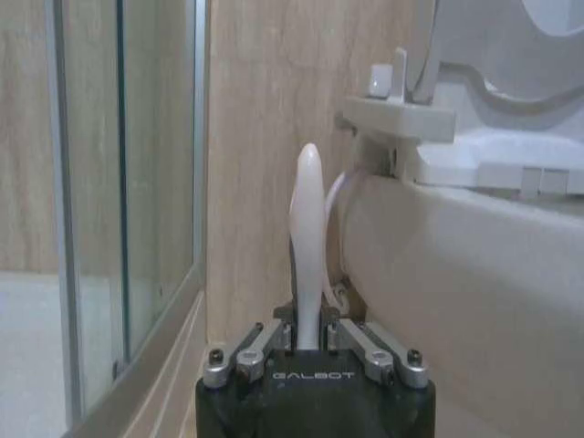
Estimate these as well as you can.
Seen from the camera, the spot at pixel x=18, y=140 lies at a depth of 723 mm.
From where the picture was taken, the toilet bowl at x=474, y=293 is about 323 mm away.
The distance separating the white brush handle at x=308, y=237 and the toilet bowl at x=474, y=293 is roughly 247 mm.
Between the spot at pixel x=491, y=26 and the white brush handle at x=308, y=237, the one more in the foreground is the white brush handle at x=308, y=237.
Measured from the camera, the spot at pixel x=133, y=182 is 445 mm away.
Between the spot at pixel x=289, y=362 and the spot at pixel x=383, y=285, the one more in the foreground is the spot at pixel x=289, y=362.
